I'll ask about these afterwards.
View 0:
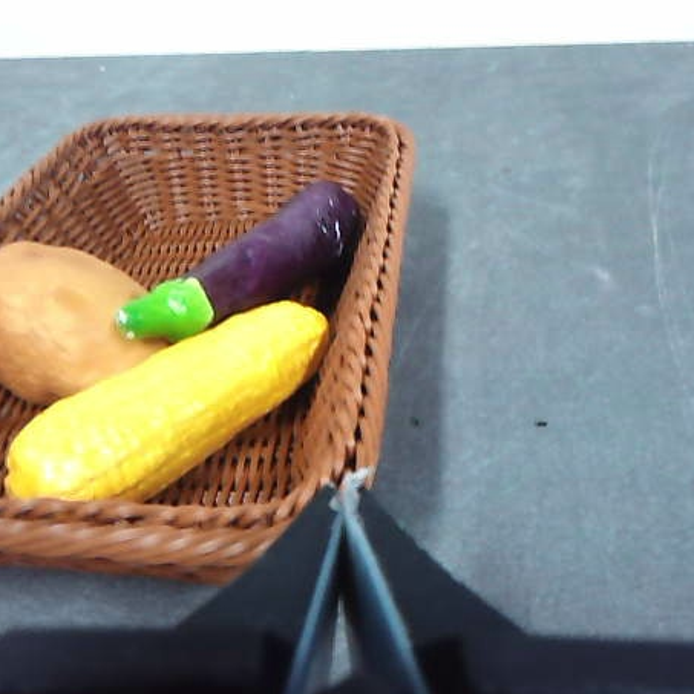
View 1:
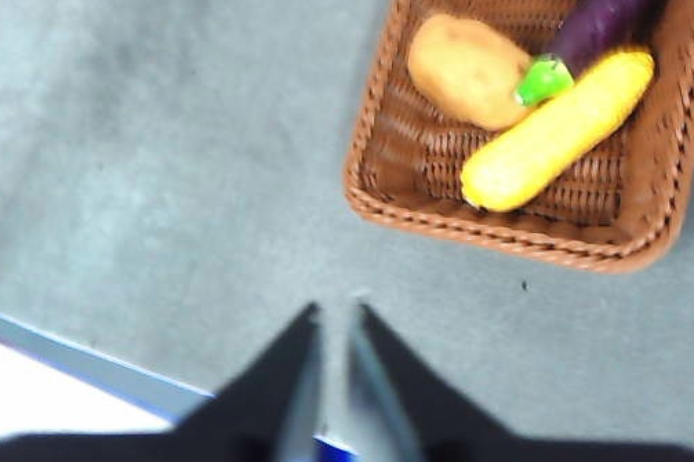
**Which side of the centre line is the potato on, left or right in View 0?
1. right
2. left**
2

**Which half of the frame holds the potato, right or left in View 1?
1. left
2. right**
2

